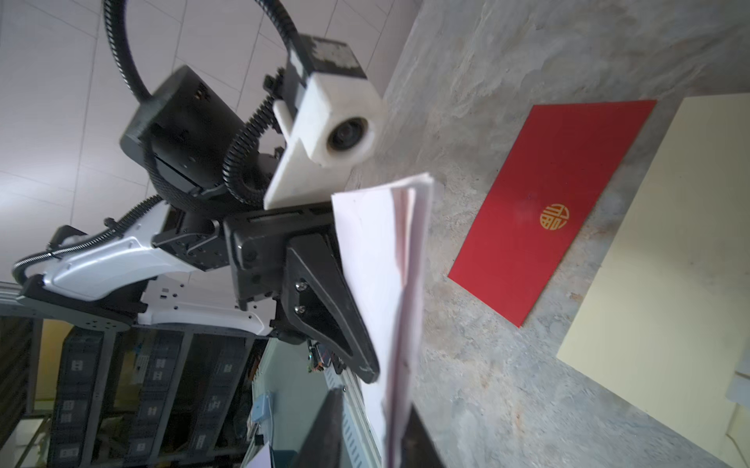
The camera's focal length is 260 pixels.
Which of the gold emblem or the red envelope leaves more empty space between itself and the bottom of the image? the red envelope
Once the picture is rotated 180 degrees, which would have the smaller top-origin y pixel value, the gold emblem or the red envelope? the gold emblem
Is the gold emblem neither left of the centre nor in the exact middle of the photo? yes
